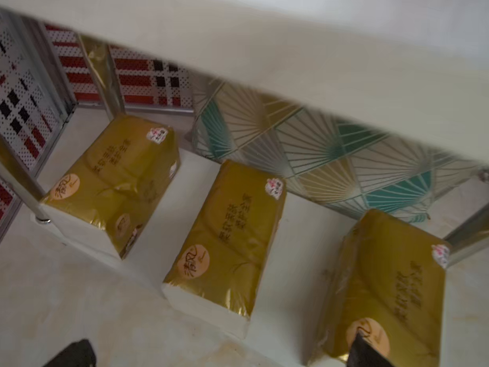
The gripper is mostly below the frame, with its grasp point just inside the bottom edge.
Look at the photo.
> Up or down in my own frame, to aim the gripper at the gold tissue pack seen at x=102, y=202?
Move down.
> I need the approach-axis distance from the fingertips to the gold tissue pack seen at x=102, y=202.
18.4 cm more.
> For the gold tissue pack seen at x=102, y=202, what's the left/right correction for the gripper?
Close to 11.7 cm to the left.
